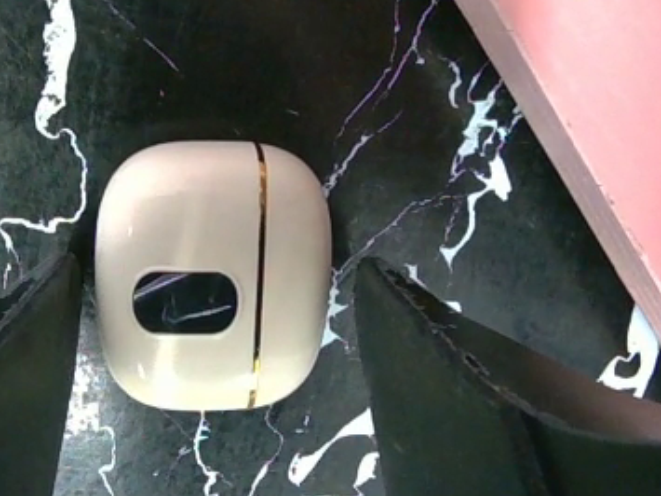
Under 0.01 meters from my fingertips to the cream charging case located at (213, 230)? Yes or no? No.
